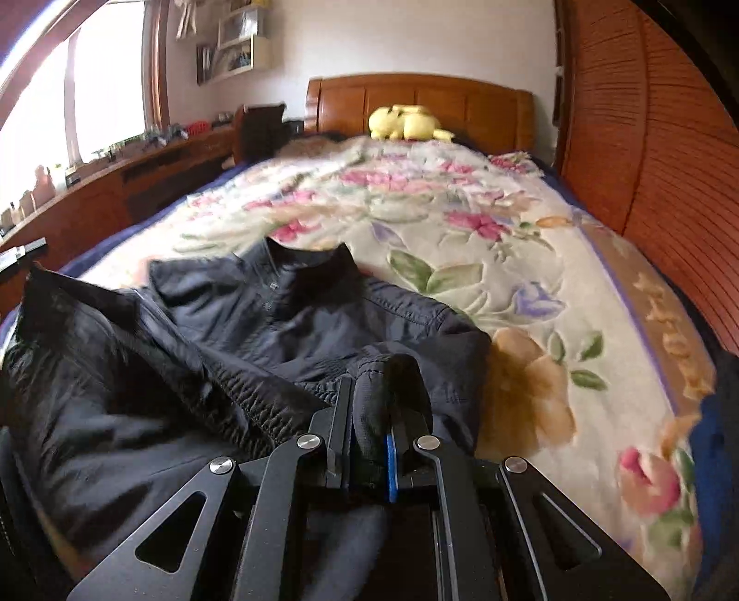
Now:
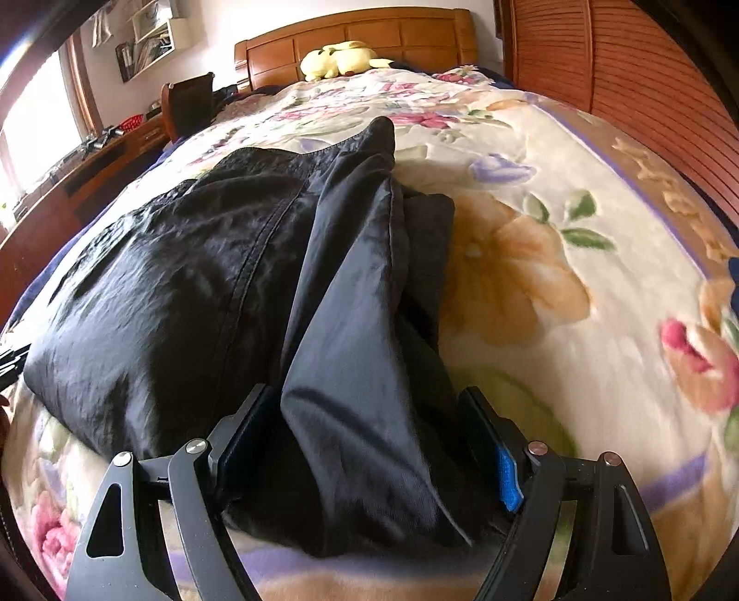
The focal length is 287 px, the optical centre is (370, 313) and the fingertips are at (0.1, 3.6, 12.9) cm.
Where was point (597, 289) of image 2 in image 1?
[582, 422]
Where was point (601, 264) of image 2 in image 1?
[591, 402]
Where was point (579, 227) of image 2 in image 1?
[584, 369]
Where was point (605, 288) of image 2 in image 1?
[588, 421]
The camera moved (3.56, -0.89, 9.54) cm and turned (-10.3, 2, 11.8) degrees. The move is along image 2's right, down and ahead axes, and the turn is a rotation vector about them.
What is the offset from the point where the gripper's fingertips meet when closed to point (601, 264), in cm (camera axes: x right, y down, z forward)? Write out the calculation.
Match in image 1: (591, 402)
Lens distortion: too large to triangulate
Depth: about 15.3 cm
Right of the camera: about 16.6 cm
Down from the camera: about -3.5 cm
Offset = (right, down, depth) - fingertips = (16.6, -3.5, 15.3) - (0.1, 3.6, 12.9) = (16.5, -7.1, 2.4) cm
Between the fingers? no
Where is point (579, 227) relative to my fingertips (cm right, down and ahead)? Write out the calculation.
Match in image 1: (584, 369)
Lens distortion: too large to triangulate
Depth: about 18.0 cm
Right of the camera: about 17.2 cm
Down from the camera: about -7.0 cm
Offset = (right, down, depth) - fingertips = (17.2, -7.0, 18.0) - (0.1, 3.6, 12.9) = (17.1, -10.6, 5.1) cm
Between the fingers? no
